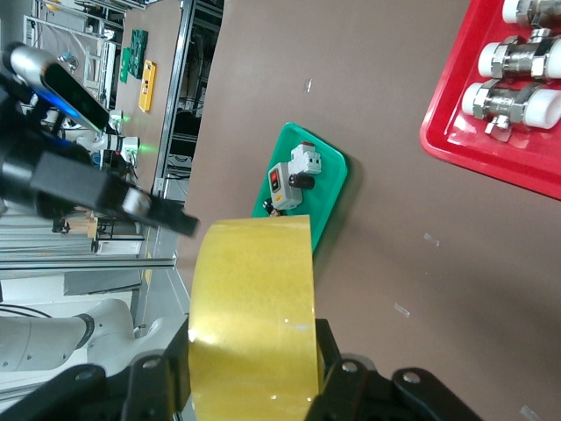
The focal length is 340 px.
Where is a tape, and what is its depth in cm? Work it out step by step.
Position in the image: (252, 319)
Opposite edges: (189, 324), (314, 317)
Size in the image = √((314 - 189)² + (324 - 317)²) = 125 px
Real size ≈ 4.7 cm
Distance = focal length × real size / size in the image = 340 × 4.7 / 125 = 12.8 cm
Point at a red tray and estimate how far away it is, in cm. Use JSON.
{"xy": [527, 162], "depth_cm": 41.0}
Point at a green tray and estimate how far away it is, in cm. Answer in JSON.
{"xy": [320, 199], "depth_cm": 73.1}
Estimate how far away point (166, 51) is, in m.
2.020
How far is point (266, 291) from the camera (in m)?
0.128
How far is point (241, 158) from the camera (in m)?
1.070
